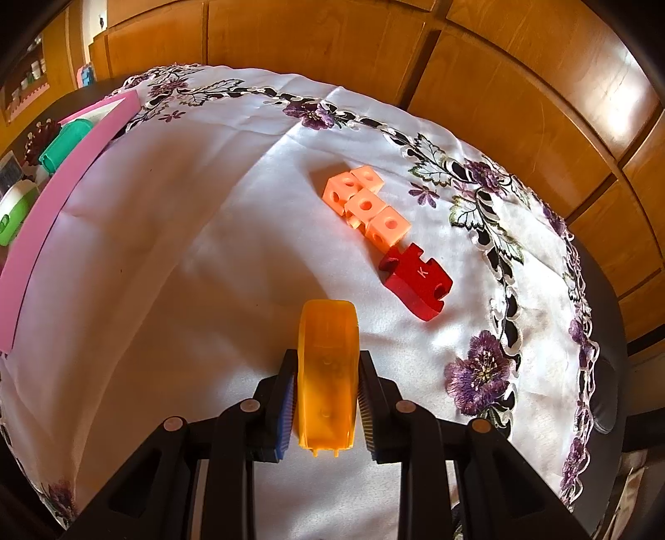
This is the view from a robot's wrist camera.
- Next, the distance between the point at (353, 159) and the point at (259, 434).
A: 51 mm
B: 208 mm
C: 25 mm
D: 103 mm
- B
- Along the viewing direction, how far away is the point at (353, 159)?
A: 102 mm
B: 198 mm
C: 383 mm
D: 739 mm
- B
- ok so the point at (259, 434) and the point at (191, 195), which one is further away from the camera in this shot
A: the point at (191, 195)
B: the point at (259, 434)
- A
- Work out how far the point at (457, 396) is from the point at (477, 168).
A: 449 mm
B: 264 mm
- B
- Identify whichever of the point at (477, 168) and the point at (177, 325) lies farther from the camera.
A: the point at (477, 168)
B: the point at (177, 325)
- A
- Which object has the greater depth, the point at (457, 396) or the point at (495, 209)?
A: the point at (495, 209)
B: the point at (457, 396)
- A
- distance the point at (177, 325) and the point at (495, 209)
A: 145 mm
B: 206 mm
C: 294 mm
- C
